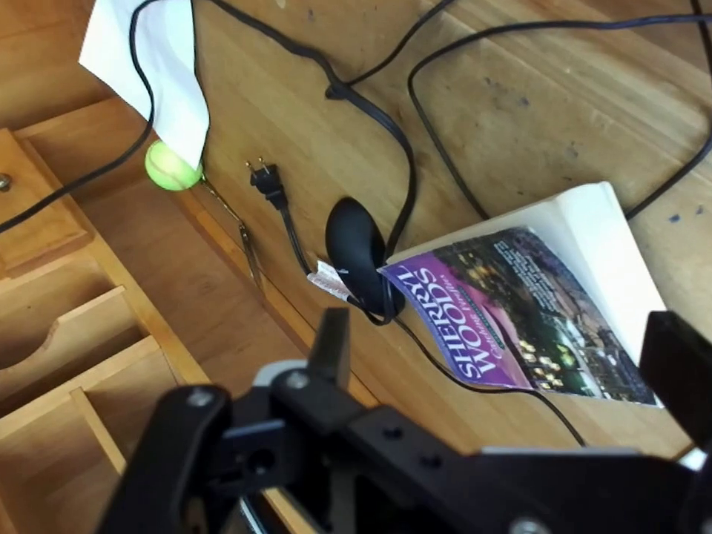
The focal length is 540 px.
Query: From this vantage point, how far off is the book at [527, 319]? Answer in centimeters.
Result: 27.5 centimeters from the camera.
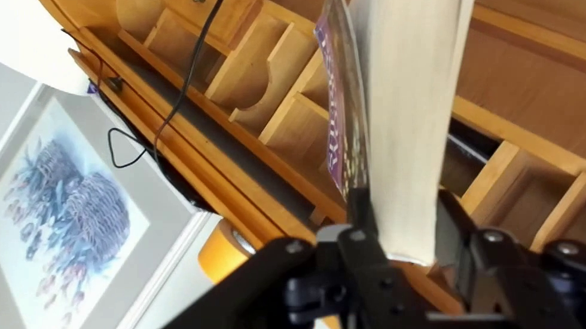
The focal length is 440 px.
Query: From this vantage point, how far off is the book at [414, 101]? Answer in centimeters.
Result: 15.6 centimeters from the camera.
